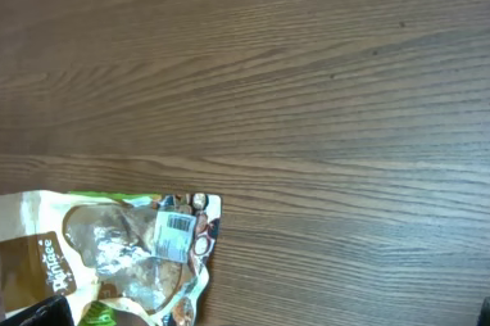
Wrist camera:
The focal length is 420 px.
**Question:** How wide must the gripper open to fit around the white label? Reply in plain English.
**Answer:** About 4.1 centimetres across.

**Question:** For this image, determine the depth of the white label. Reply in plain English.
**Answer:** Roughly 44.3 centimetres.

